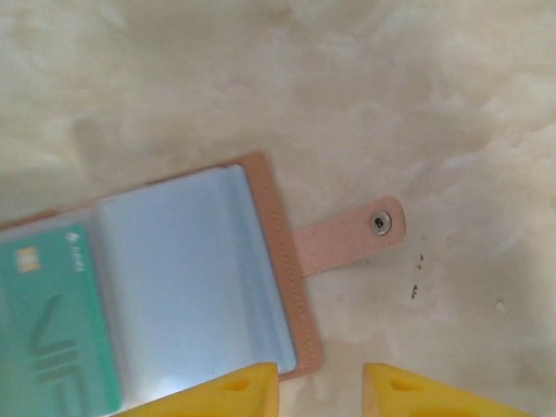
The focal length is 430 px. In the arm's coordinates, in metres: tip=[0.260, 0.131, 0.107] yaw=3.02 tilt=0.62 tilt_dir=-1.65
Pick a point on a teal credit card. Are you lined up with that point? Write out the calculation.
Teal credit card: pixel (45, 348)
Where the gripper would land, going straight down: (327, 339)
Error right in the image ≈ -0.124 m
Error up in the image ≈ -0.002 m
Image right, in the arm's axes = (cos(yaw), sin(yaw)) = (cos(3.02), sin(3.02)) = (-0.993, 0.121)
Image up, in the arm's axes = (-sin(yaw), cos(yaw)) = (-0.121, -0.993)
Move = error right * image right + error up * image up = -0.124 * (-0.993, 0.121) + (-0.002) * (-0.121, -0.993) = (0.123, -0.013) m
Goal = tip + move = (0.260, 0.131) + (0.123, -0.013) = (0.383, 0.118) m
Distance to move = sqrt(0.123^2 + (-0.013)^2) = 0.124 m
Lined up (within 0.02 m)? 0.124 >= 0.02, so no
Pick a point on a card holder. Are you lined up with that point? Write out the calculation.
Card holder: pixel (173, 275)
Where the gripper would land, going straight down: (327, 339)
Error right in the image ≈ -0.068 m
Error up in the image ≈ 0.029 m
Image right, in the arm's axes = (cos(yaw), sin(yaw)) = (cos(3.02), sin(3.02)) = (-0.993, 0.121)
Image up, in the arm's axes = (-sin(yaw), cos(yaw)) = (-0.121, -0.993)
Move = error right * image right + error up * image up = -0.068 * (-0.993, 0.121) + 0.029 * (-0.121, -0.993) = (0.064, -0.037) m
Goal = tip + move = (0.260, 0.131) + (0.064, -0.037) = (0.324, 0.094) m
Distance to move = sqrt(0.064^2 + (-0.037)^2) = 0.074 m
Lined up (within 0.02 m)? 0.074 >= 0.02, so no
